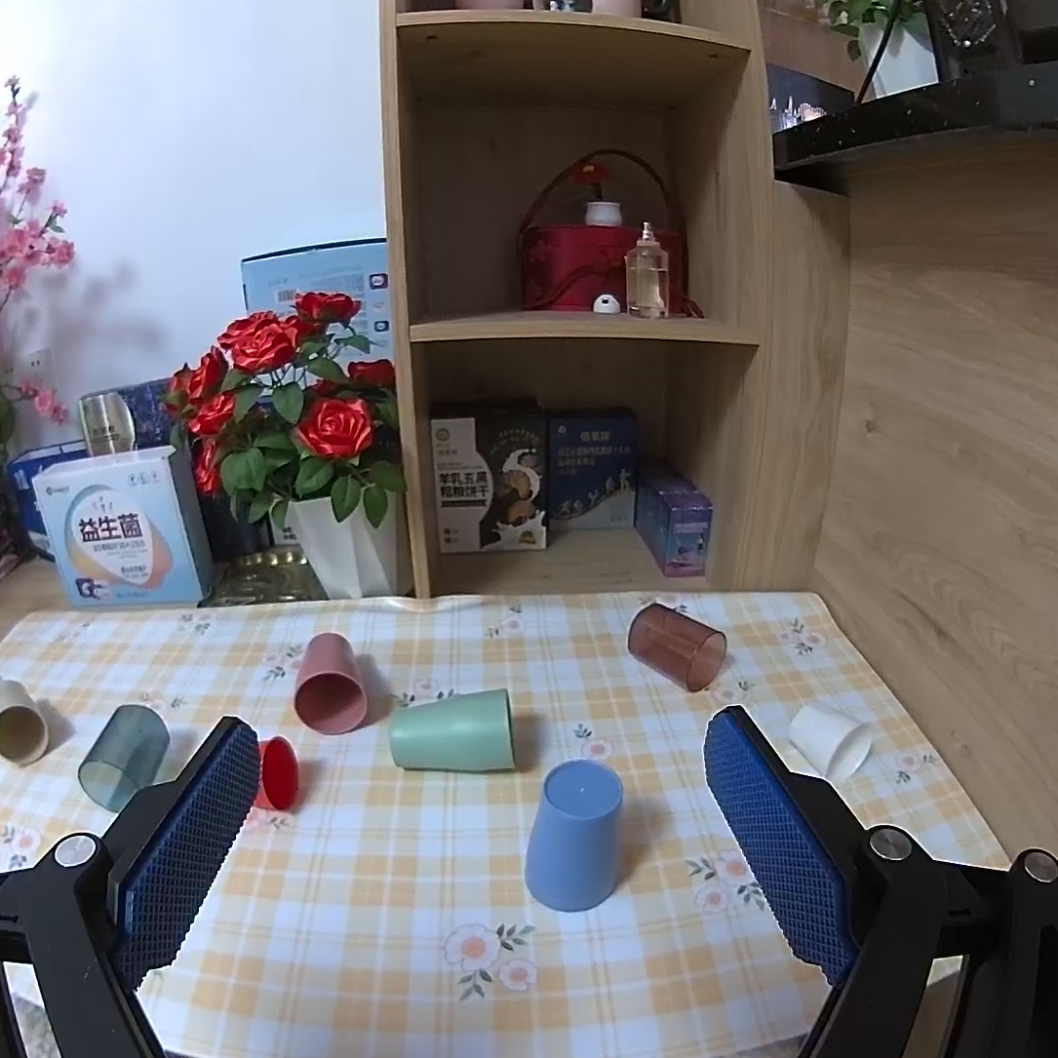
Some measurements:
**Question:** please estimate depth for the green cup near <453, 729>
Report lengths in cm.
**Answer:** 49.0 centimetres

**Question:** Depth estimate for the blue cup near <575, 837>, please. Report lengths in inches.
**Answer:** 13.8 inches

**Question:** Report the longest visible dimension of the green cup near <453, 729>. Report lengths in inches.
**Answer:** 4.1 inches

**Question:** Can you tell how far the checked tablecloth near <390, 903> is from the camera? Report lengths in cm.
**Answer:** 39.2 centimetres

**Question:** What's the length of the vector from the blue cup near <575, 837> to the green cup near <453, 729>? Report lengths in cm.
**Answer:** 16.6 centimetres

